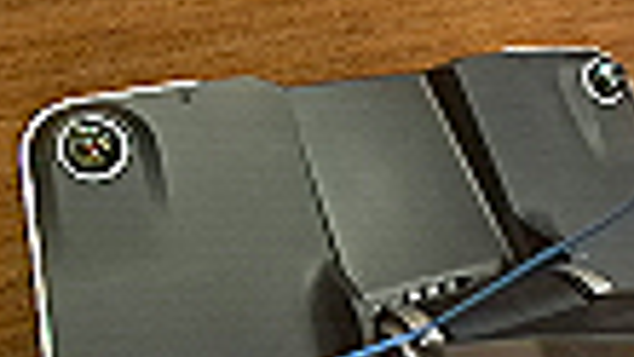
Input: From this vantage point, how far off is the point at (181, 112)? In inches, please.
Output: 18.3 inches
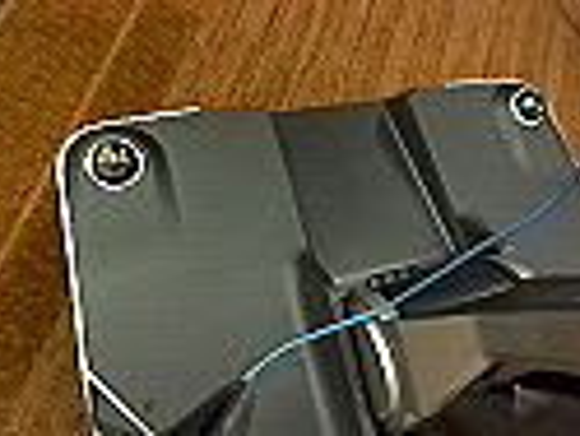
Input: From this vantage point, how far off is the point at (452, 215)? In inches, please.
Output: 19.6 inches
